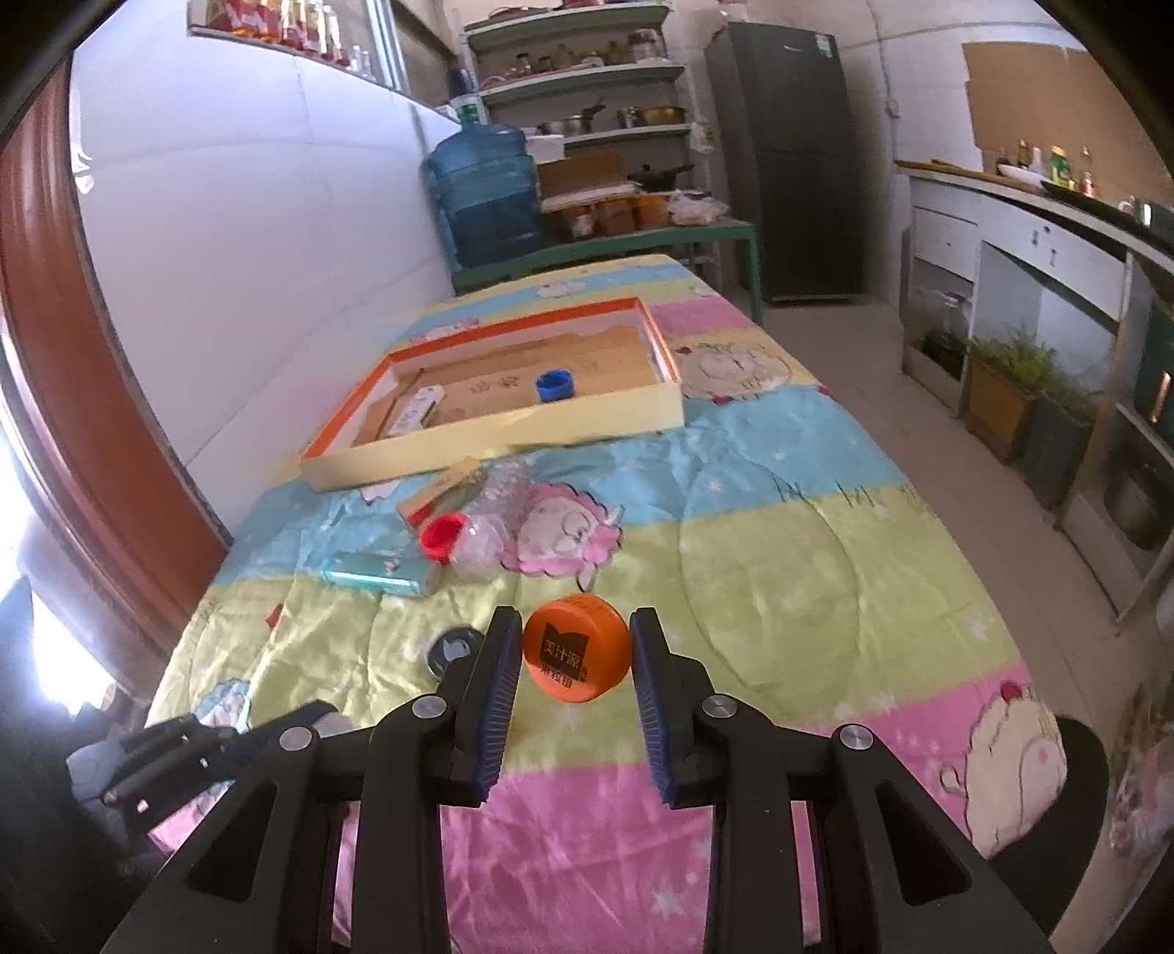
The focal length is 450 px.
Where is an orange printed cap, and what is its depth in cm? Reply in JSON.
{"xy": [577, 648], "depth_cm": 11.5}
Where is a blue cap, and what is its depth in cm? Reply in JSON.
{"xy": [555, 384], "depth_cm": 36.9}
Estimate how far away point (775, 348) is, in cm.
37.6
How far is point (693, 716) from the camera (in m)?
0.078
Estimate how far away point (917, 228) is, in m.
0.917
